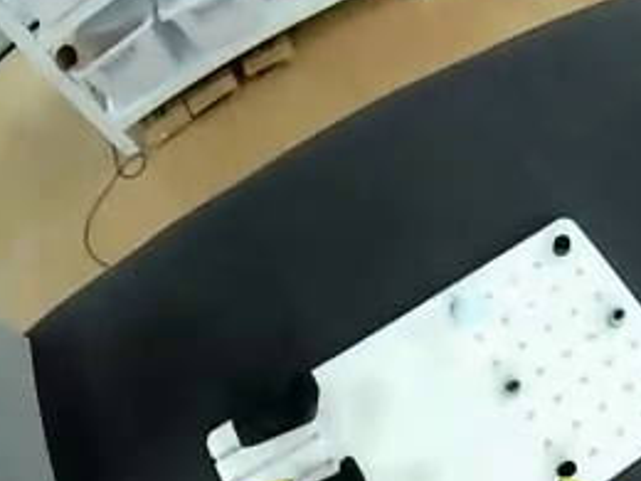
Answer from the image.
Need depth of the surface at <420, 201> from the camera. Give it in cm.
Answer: around 37.9 centimeters
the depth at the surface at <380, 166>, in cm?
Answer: around 40.6 centimeters
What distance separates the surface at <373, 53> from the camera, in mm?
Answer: around 1572 millimeters
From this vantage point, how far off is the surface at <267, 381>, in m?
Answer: around 0.357 meters
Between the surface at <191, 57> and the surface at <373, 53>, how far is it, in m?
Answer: around 0.583 meters
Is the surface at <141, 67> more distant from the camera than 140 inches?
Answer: no
